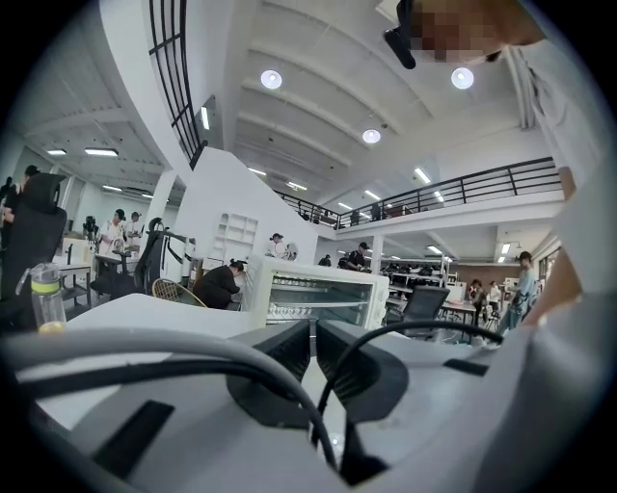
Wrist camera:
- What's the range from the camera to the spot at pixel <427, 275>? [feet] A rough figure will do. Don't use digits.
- ten feet
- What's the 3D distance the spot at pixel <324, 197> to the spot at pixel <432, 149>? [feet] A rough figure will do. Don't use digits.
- twenty feet
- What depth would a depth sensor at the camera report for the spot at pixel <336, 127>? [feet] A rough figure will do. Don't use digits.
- fifteen feet
